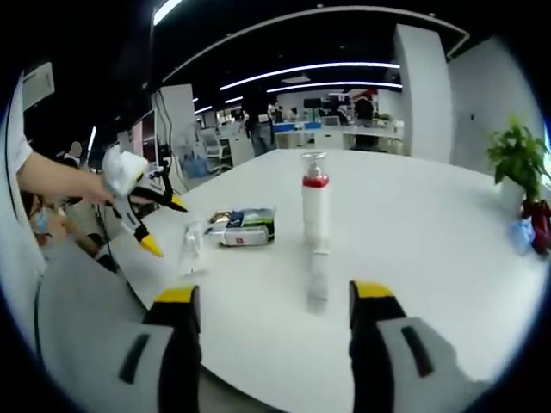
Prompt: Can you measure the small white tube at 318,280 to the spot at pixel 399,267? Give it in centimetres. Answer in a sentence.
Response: In the real scene, the small white tube at 318,280 and the spot at pixel 399,267 are separated by 15.0 cm, point to point.

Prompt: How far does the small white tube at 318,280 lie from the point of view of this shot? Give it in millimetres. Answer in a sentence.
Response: From where the picture was taken, the small white tube at 318,280 is about 221 mm away.

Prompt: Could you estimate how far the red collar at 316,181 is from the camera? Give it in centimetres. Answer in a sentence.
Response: The estimated depth of the red collar at 316,181 from the camera is 26.6 cm.

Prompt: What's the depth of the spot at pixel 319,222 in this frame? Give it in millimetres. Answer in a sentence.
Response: The distance from the camera to the spot at pixel 319,222 is 291 mm.

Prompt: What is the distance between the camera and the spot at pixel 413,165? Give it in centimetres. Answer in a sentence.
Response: The camera sees the spot at pixel 413,165 at a depth of 68.4 cm.

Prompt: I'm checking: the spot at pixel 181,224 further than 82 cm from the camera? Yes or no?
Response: No

